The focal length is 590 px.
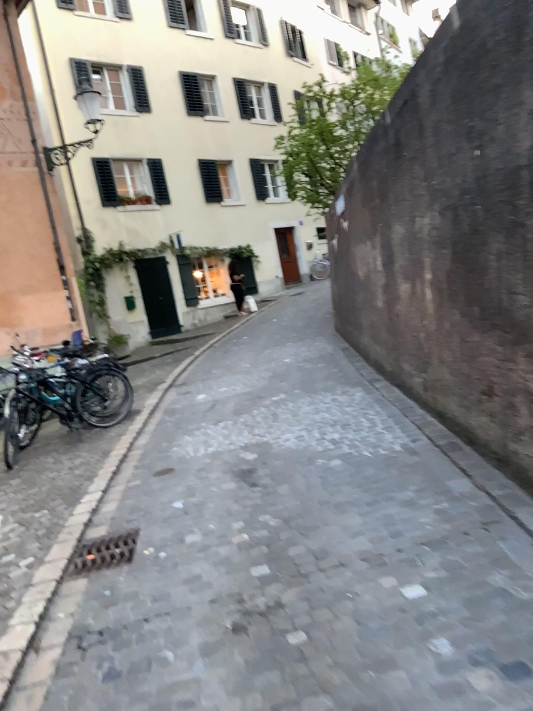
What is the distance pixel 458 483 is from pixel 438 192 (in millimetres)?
1990

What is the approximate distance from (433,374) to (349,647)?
2.79m

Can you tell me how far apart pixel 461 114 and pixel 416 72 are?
3.78 feet

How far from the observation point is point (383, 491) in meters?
3.52

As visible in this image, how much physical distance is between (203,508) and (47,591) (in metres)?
1.07

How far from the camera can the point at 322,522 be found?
3.30 m

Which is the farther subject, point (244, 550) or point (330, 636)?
point (244, 550)

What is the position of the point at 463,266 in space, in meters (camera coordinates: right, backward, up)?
(1.26, -3.75, 0.51)

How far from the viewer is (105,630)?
2.66m

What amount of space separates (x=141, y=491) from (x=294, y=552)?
177 cm

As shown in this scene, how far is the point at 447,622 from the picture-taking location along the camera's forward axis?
7.30ft

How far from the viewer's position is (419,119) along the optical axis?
14.6 ft

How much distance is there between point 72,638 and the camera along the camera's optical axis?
104 inches

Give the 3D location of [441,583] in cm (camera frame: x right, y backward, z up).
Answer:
(74, -247, -99)

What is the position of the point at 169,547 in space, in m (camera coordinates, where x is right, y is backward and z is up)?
(-0.55, -3.39, -1.14)

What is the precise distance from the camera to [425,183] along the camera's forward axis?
4422 millimetres

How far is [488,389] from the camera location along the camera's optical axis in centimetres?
352

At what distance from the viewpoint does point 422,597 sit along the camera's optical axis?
94.8 inches

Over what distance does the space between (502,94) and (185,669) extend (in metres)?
2.97
